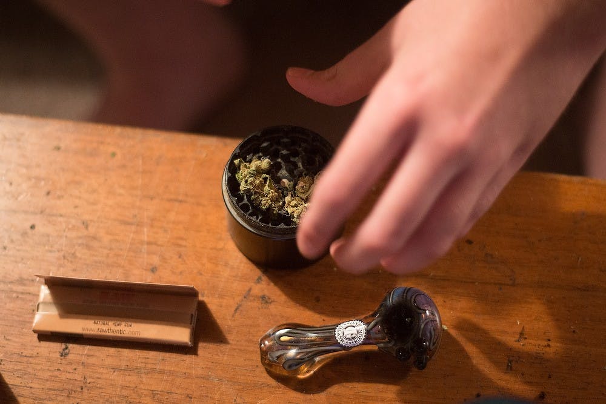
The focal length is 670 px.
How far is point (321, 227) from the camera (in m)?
0.24
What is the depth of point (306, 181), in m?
0.32
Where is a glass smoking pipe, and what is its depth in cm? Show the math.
Pixel: (377, 329)
Opposite edges: (260, 354), (440, 320)
Size in pixels = √((440 - 260)² + (354 - 320)²) = 183 px
Actual size ≈ 8.7 cm
Distance from the camera = focal length · actual size / size in pixels = 670 · 8.7 / 183 = 31.9 cm
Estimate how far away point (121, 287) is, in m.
0.33
